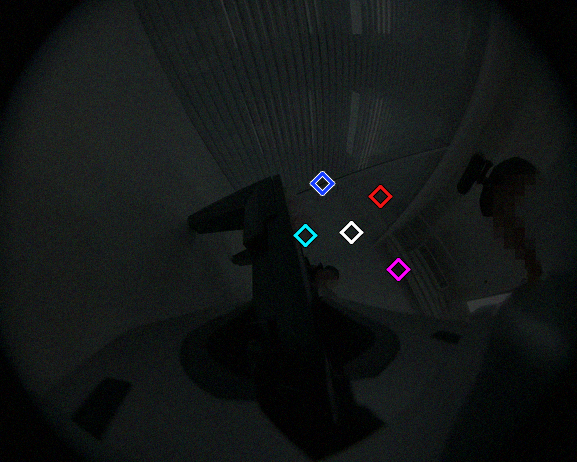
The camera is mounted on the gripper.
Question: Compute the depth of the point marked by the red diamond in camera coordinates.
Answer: Close to 0.86 m.

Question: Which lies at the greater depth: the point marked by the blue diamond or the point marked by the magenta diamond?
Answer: Probably the point marked by the magenta diamond.

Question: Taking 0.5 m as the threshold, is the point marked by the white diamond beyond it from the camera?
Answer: Yes

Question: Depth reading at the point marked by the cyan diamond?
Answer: Roughly 0.26 m from the viewpoint.

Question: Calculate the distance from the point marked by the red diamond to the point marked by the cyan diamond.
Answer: It's about 0.91 m.

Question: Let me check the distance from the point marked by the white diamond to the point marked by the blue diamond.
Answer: My estimate is 0.84 m.

